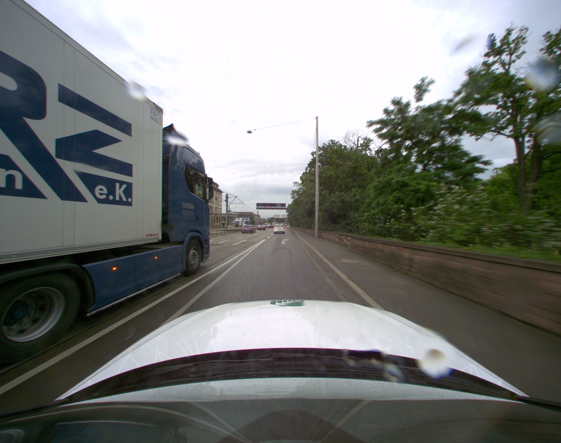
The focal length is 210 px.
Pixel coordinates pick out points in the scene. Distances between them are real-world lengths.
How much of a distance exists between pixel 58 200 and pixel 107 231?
2.56 feet

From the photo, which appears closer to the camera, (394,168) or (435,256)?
(435,256)

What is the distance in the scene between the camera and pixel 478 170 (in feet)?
31.2

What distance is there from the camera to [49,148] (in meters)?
2.54

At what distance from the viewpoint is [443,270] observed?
4388 mm

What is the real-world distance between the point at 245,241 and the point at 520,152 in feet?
77.9

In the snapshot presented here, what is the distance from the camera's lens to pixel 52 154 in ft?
8.57

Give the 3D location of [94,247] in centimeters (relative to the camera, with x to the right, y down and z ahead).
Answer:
(-282, 40, 312)

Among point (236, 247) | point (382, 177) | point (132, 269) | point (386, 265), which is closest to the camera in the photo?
point (132, 269)

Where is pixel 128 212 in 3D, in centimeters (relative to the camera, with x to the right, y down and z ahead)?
(-276, -13, 372)

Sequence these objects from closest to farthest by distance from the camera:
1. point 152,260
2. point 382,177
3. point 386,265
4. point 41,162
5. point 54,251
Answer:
point 41,162 → point 54,251 → point 152,260 → point 386,265 → point 382,177

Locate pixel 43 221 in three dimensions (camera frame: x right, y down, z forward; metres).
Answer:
(-2.89, 0.02, 2.52)

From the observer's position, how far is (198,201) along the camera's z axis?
6614 mm

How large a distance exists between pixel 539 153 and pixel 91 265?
27215 mm

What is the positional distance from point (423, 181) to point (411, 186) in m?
0.52

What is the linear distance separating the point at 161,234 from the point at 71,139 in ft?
7.66

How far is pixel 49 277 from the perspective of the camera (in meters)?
2.55

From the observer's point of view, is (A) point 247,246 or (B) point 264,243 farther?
(B) point 264,243

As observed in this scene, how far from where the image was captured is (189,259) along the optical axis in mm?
6003

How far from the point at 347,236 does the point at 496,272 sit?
8.85m

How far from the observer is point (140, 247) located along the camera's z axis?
4.19 metres

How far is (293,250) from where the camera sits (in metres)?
11.2

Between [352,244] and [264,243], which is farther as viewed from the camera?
[264,243]
